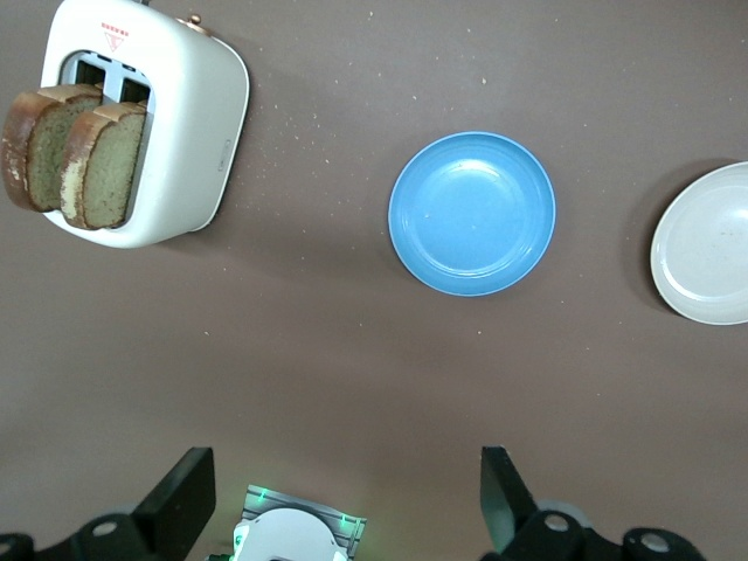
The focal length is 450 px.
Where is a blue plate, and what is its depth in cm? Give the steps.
Position in the image: (471, 203)
Edges: (389, 214), (554, 214)
Apparent span = 554 - 389 = 165 px
Real span ≈ 19.8 cm
Distance from the camera = focal length · real span / apparent span = 450 · 19.8 / 165 = 54.0 cm
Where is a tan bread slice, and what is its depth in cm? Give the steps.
Position in the image: (40, 119)
Edges: (16, 203), (63, 85)
Apparent span = √((63 - 16)² + (203 - 85)²) = 127 px
Real span ≈ 10.5 cm
Distance from the camera = focal length · real span / apparent span = 450 · 10.5 / 127 = 37.2 cm
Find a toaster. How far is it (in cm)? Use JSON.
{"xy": [154, 59], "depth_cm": 38.8}
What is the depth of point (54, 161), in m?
0.378
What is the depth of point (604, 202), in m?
0.553
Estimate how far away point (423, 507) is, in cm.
70.7
